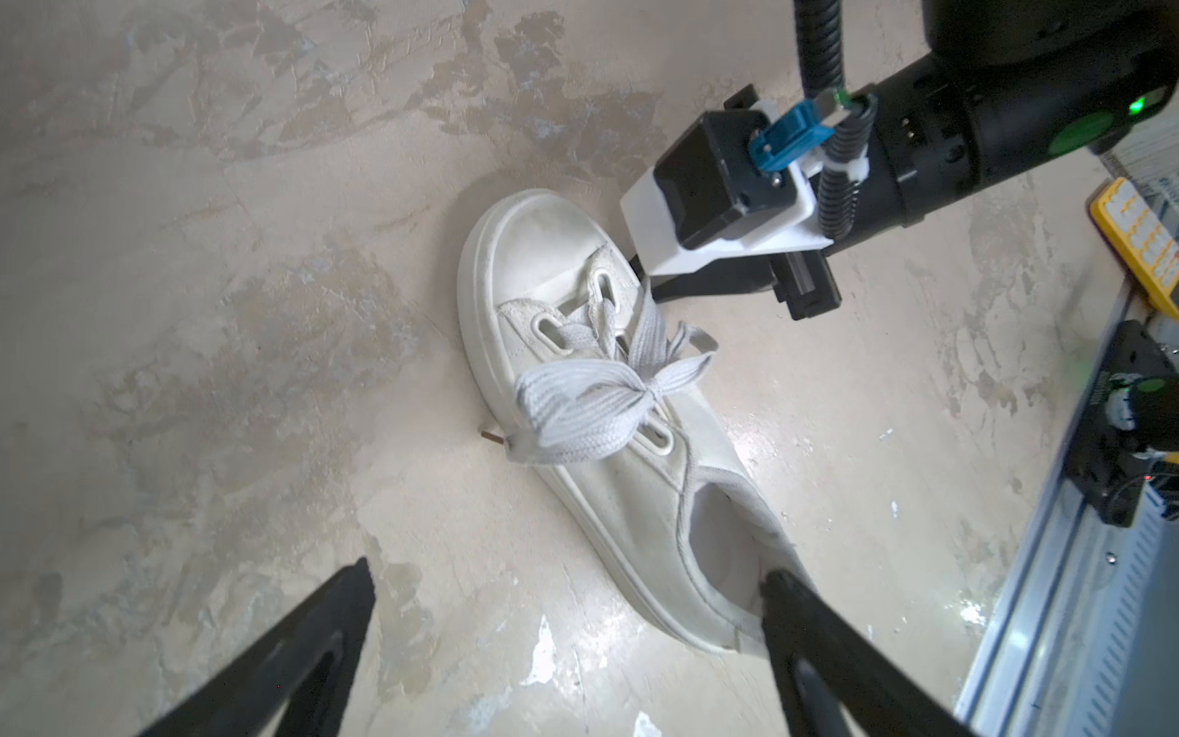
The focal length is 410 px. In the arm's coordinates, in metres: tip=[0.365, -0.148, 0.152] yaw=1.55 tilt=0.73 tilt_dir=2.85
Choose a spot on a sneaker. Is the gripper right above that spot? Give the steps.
Sneaker: at (583, 374)
Spot straight below the gripper: (502, 517)
Error right in the image ≈ 0.016 m
Error up in the image ≈ 0.055 m
Image right, in the arm's axes = (cos(yaw), sin(yaw)) = (cos(1.55), sin(1.55)) = (0.021, 1.000)
Image up, in the arm's axes = (-sin(yaw), cos(yaw)) = (-1.000, 0.021)
Move = error right × image right + error up × image up = 0.016 × (0.021, 1.000) + 0.055 × (-1.000, 0.021) = (-0.055, 0.017) m
New position = tip + move = (0.365, -0.148) + (-0.055, 0.017) = (0.310, -0.131) m
Length of the move = √((-0.055)² + 0.017²) = 0.058 m
Lined up (within 0.02 m)? 0.058 ≥ 0.02, so no
